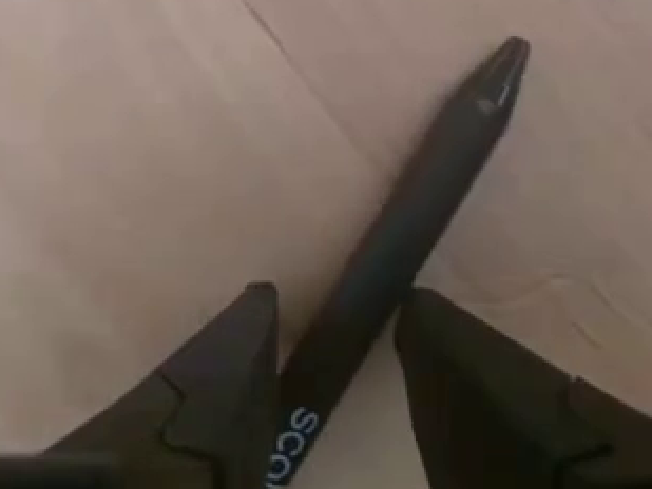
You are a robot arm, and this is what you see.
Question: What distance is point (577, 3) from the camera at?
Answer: I'd estimate 9.9 centimetres.

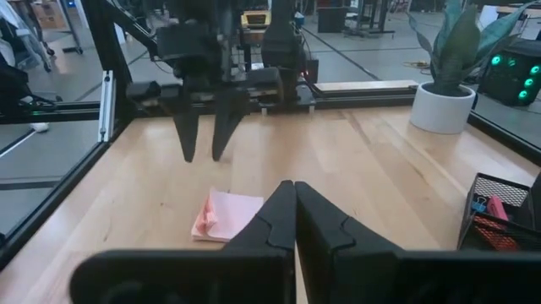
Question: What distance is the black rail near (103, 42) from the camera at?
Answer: I'd estimate 53.6 centimetres.

